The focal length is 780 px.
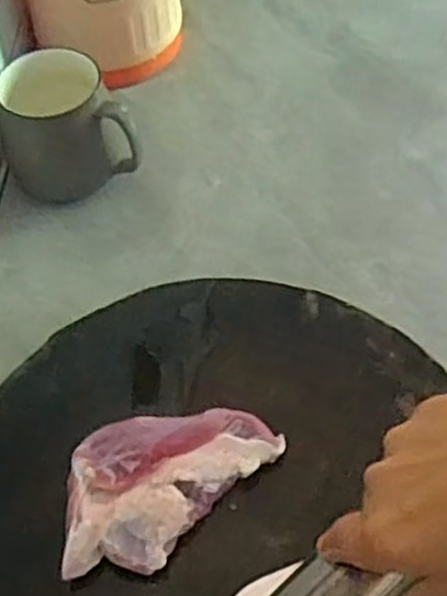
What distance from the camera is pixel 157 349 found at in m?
0.516

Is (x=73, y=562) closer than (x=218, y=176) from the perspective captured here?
Yes

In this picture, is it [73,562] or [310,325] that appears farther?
[310,325]

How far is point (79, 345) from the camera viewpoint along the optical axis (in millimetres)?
520

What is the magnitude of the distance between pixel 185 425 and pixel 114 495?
0.059 meters

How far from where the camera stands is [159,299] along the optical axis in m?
0.535

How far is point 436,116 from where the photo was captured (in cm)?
70.1

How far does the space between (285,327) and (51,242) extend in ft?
0.707

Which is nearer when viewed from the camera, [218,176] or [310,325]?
[310,325]

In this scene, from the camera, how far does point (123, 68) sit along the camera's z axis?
28.34 inches

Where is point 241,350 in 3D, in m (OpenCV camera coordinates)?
(0.011, 0.036, 0.517)

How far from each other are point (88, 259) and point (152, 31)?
0.231 m

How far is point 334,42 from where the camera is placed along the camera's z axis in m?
0.763

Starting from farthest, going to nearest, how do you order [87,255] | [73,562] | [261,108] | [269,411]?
[261,108]
[87,255]
[269,411]
[73,562]

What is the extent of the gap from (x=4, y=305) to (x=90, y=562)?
24.1 cm

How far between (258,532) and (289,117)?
1.291ft

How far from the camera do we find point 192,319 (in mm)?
528

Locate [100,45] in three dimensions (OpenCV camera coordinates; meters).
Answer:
(-0.108, -0.218, 0.701)

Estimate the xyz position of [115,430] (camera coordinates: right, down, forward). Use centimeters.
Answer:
(-6.4, 7.9, 45.1)

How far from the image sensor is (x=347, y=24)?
777mm

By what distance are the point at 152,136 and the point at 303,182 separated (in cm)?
13.8

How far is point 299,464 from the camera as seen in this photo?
1.556 feet

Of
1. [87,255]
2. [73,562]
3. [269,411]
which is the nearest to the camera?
[73,562]
